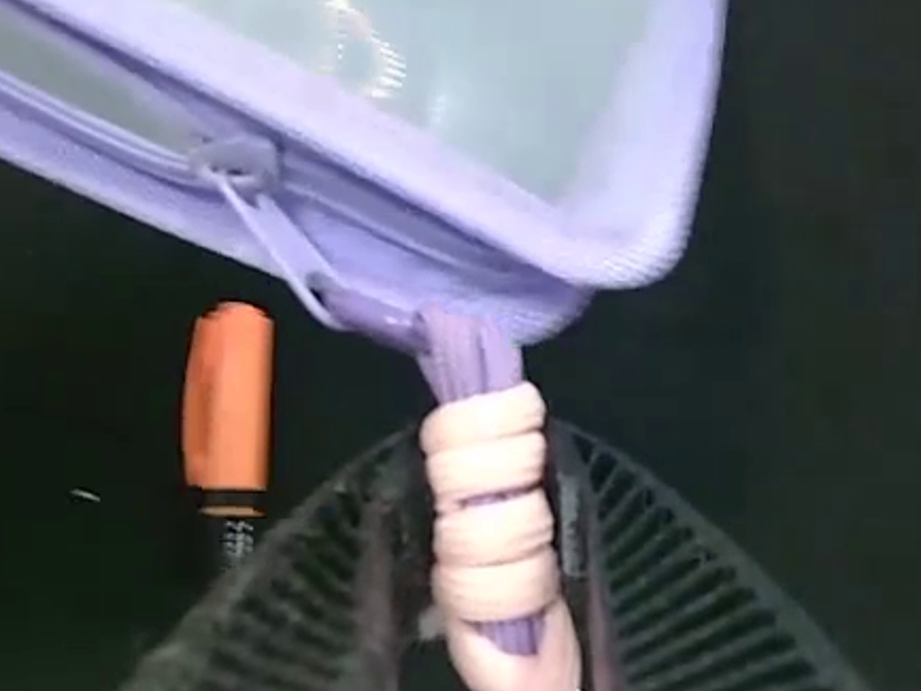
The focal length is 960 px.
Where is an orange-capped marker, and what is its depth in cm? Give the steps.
Pixel: (228, 379)
Endpoints: (184, 434), (269, 437)
Apparent span = sqrt((269 - 184)^2 + (437 - 434)^2) = 85 px
Real span ≈ 1.8 cm
Distance from the camera = focal length * real span / apparent span = 960 * 1.8 / 85 = 20.3 cm
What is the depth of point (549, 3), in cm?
25.2
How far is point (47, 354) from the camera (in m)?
0.209
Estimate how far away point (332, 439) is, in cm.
22.2
